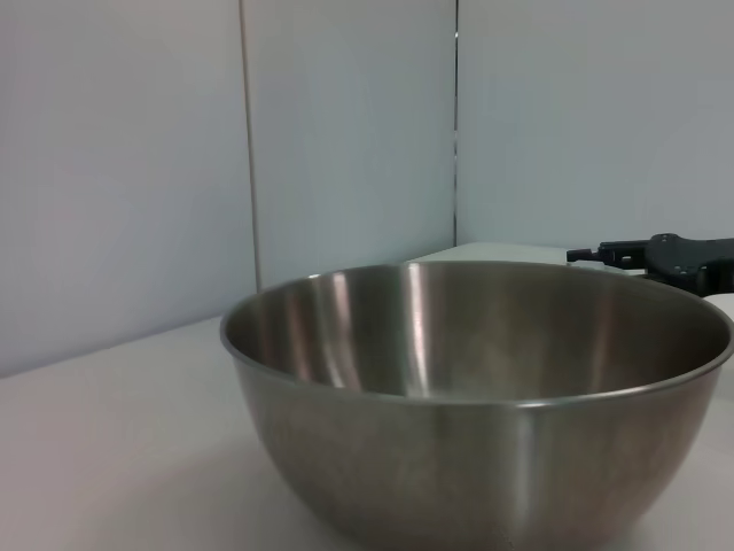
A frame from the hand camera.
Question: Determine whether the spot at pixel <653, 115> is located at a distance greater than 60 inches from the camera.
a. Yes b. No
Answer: b. No

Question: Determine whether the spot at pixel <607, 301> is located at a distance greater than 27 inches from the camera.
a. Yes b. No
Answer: b. No

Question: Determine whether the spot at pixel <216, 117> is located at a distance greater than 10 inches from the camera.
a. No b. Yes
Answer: b. Yes

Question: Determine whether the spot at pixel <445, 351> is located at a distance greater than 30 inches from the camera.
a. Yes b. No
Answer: b. No

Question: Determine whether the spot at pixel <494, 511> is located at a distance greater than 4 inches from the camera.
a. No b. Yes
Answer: b. Yes

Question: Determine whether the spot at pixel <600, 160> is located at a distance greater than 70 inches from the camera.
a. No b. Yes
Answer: a. No

